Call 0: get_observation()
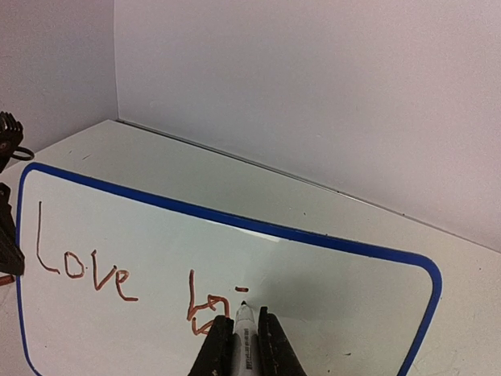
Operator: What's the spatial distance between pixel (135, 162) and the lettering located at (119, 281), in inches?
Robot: 18.6 inches
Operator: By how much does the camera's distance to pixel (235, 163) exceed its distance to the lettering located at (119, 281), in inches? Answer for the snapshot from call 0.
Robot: 18.0 inches
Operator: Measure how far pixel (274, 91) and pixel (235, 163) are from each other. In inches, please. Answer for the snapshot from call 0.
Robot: 7.0 inches
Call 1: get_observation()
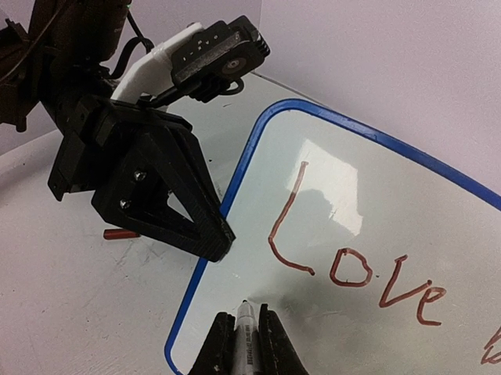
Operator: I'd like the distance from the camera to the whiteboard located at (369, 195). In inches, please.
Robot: 4.4 inches
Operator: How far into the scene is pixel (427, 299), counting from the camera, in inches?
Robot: 3.8 inches
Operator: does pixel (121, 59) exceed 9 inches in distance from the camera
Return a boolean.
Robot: false
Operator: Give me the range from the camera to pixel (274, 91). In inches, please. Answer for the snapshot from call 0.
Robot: 22.0 inches
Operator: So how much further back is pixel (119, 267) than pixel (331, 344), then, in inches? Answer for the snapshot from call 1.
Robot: 5.6 inches
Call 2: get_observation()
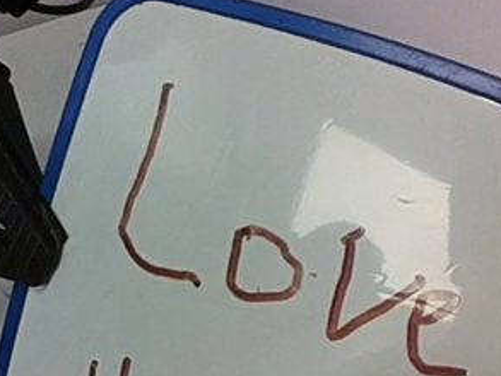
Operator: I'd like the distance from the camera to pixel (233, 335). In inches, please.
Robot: 5.8 inches
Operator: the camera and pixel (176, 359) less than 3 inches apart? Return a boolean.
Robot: false
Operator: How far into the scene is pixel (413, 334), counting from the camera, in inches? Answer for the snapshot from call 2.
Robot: 5.1 inches
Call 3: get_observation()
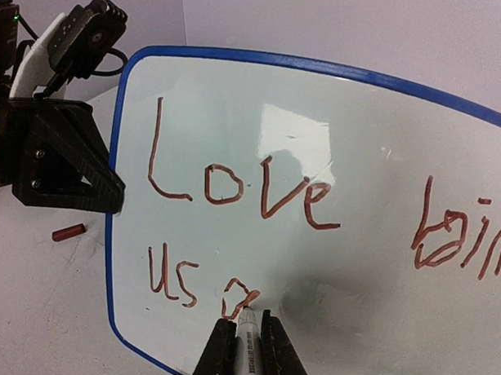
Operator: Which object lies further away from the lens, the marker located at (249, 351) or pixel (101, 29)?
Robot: pixel (101, 29)
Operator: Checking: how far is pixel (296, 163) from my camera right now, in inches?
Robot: 4.6 inches
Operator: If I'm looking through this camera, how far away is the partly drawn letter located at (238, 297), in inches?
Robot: 5.4 inches
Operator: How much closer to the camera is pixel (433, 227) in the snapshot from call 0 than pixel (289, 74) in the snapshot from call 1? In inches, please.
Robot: 6.8 inches
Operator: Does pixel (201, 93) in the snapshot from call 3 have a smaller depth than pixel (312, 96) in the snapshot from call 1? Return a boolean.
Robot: true
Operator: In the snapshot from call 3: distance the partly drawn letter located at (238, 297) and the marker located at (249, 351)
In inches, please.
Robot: 2.4 inches
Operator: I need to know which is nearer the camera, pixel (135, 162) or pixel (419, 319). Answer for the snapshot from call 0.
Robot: pixel (419, 319)
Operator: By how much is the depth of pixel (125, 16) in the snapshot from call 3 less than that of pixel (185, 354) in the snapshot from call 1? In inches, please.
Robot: 0.9 inches
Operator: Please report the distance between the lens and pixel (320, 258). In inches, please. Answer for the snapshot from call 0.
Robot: 5.1 inches
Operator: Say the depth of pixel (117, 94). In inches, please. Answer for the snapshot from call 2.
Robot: 6.4 inches
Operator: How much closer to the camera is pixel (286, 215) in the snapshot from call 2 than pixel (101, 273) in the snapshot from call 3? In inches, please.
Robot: 4.2 inches
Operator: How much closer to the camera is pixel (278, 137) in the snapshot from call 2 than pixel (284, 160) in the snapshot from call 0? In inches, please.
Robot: 18.9 inches
